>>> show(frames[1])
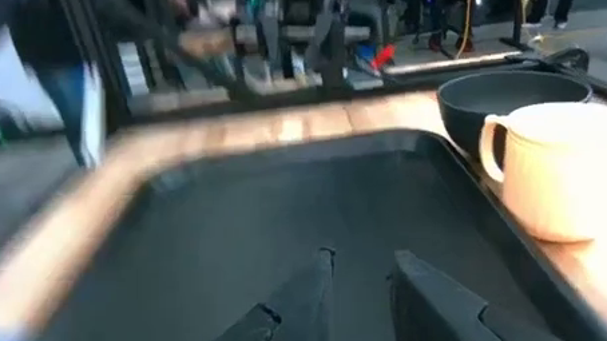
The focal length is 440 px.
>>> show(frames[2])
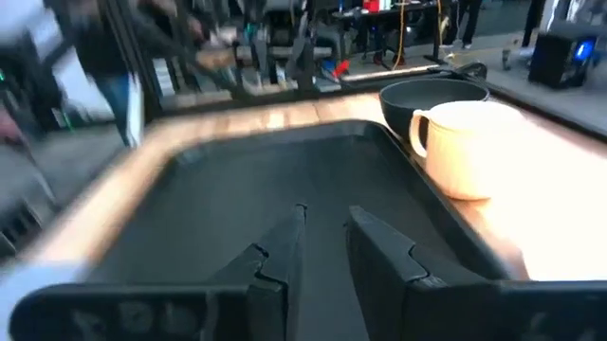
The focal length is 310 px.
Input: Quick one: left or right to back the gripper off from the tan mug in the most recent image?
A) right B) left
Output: B)
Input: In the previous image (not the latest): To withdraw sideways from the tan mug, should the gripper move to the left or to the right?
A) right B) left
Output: B)
